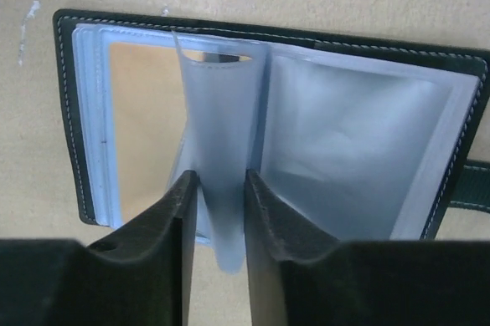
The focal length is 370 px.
(1) In photo terms, if a rope tied to the gold-tan credit card at column 143, row 125 is pulled leftwards, does the gold-tan credit card at column 143, row 125 move toward the centre or away from the centre?
Solution: away from the centre
(2) If a hand at the photo's centre retreats from the gold-tan credit card at column 143, row 125, does it go right or left?
Solution: right
(3) Would the left arm have the shorter reach to the black card holder at column 364, row 134, if arms stood at the photo's left and right edges?
Solution: no
